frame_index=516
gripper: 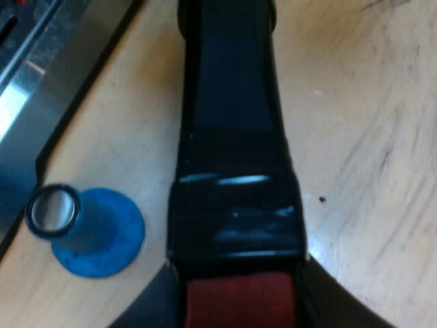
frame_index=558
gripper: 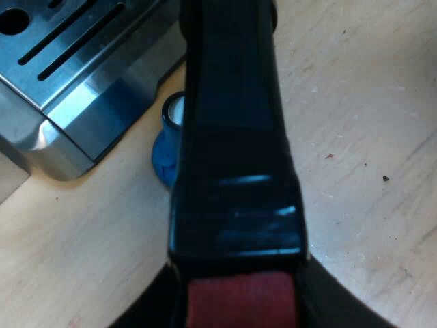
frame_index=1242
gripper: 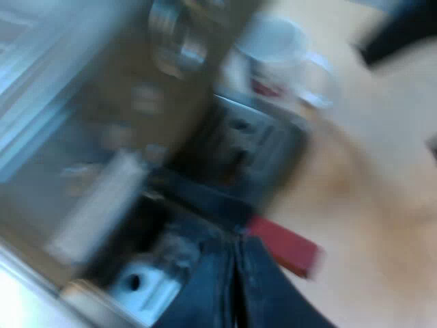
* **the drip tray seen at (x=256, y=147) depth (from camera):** 474 mm
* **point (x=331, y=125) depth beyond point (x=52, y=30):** 365 mm
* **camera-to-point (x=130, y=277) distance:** 410 mm
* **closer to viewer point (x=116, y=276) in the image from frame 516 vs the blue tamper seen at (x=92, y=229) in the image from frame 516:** the blue tamper seen at (x=92, y=229) in the image from frame 516
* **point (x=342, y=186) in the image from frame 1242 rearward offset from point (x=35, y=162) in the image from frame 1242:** 314 mm
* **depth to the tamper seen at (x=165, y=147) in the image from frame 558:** 256 mm
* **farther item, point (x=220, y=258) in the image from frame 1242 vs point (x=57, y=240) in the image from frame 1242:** point (x=57, y=240) in the image from frame 1242
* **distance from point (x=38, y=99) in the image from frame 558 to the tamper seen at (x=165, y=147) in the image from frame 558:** 75 mm
